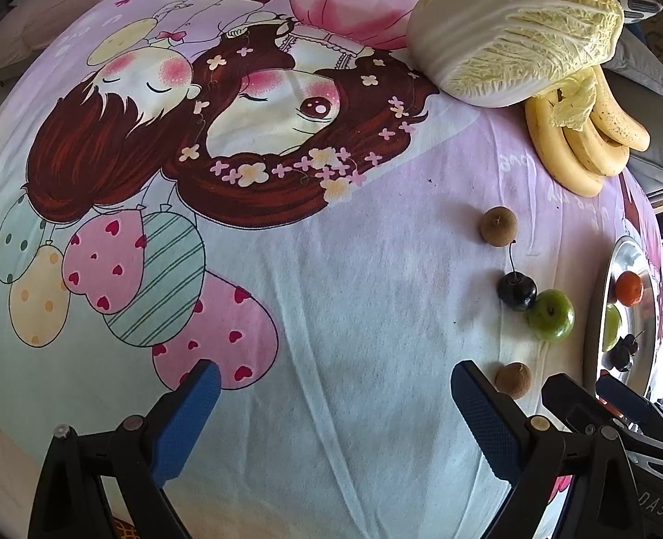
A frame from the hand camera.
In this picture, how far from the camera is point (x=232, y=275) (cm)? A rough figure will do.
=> 14cm.
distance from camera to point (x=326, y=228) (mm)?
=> It's 153mm away.
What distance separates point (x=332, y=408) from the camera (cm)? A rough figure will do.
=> I'd say 14cm.
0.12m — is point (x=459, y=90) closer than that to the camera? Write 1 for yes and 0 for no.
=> 0
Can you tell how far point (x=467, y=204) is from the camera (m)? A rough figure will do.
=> Roughly 0.17m.
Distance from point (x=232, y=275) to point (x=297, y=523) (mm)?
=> Straight line: 151mm.
